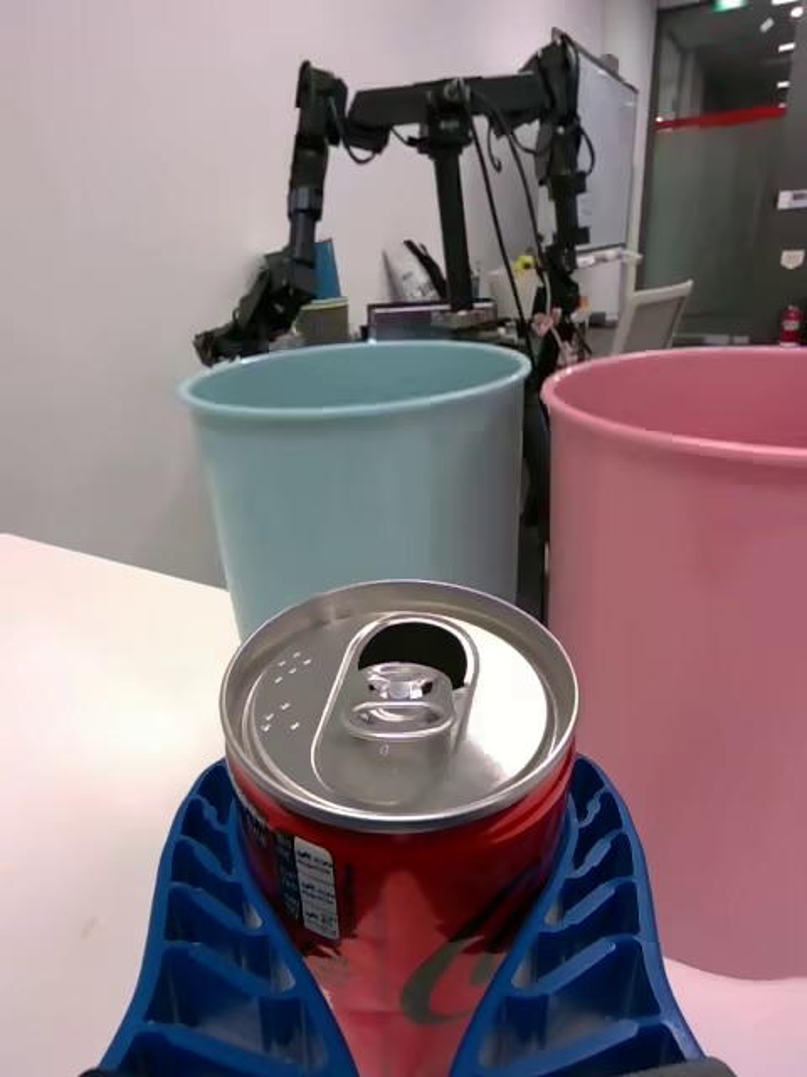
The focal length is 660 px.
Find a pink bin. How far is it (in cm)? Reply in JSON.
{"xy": [680, 551], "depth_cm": 19.8}
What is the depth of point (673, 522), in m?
0.196
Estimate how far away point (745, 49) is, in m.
5.435
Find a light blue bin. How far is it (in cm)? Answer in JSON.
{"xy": [303, 473], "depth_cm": 25.6}
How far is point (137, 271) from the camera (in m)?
1.492
